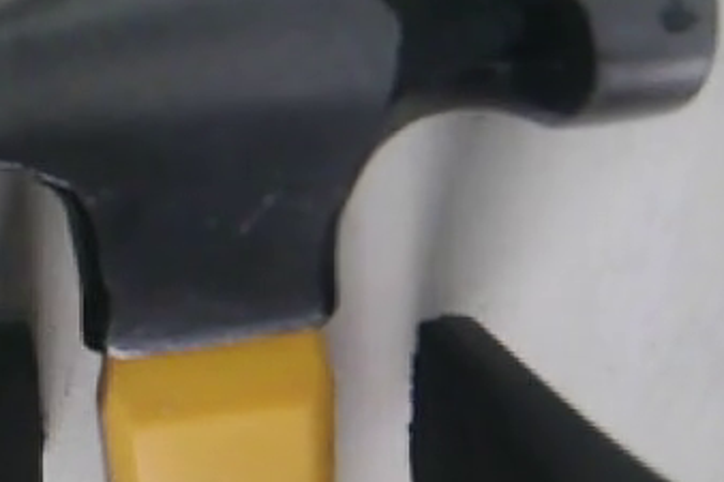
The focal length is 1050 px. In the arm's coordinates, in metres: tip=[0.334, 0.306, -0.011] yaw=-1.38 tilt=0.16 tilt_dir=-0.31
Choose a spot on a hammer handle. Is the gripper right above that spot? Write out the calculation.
Hammer handle: at (215, 433)
Spot straight below the gripper: (227, 401)
Error right in the image ≈ -0.002 m
Error up in the image ≈ 0.004 m
Image right, in the arm's axes = (cos(yaw), sin(yaw)) = (cos(-1.38), sin(-1.38)) = (0.190, -0.982)
Image up, in the arm's axes = (-sin(yaw), cos(yaw)) = (0.982, 0.190)
Move = error right × image right + error up × image up = -0.002 × (0.190, -0.982) + 0.004 × (0.982, 0.190) = (0.004, 0.003) m
Target = tip + move = (0.334, 0.306) + (0.004, 0.003) = (0.338, 0.309) m
Length of the move = √(0.004² + 0.003²) = 0.005 m
Lined up (within 0.02 m)? 0.005 < 0.02, so yes
